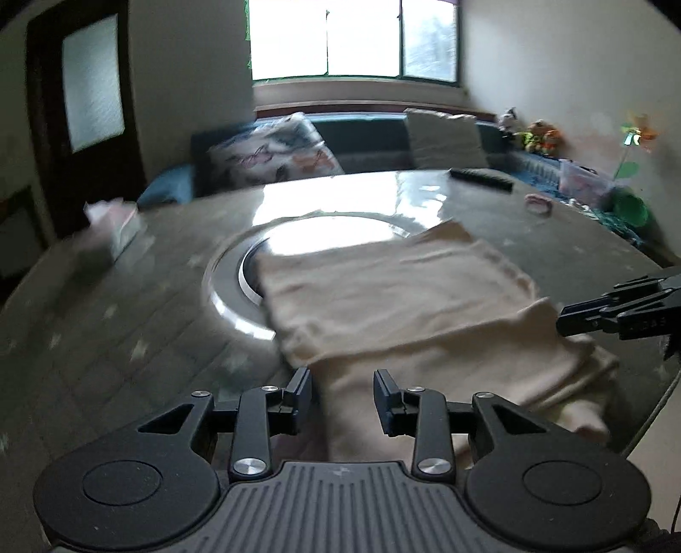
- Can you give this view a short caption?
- Cream cloth on a table, seen past gripper jaws
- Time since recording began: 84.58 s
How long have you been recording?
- 84.58 seconds
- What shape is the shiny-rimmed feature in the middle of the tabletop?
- It's round, like a ring or disc.
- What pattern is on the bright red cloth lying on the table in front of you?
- The cloth on the table isn't red; it's a plain cream or beige.
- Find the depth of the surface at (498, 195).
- 0.598 m
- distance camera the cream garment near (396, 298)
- 0.307 m
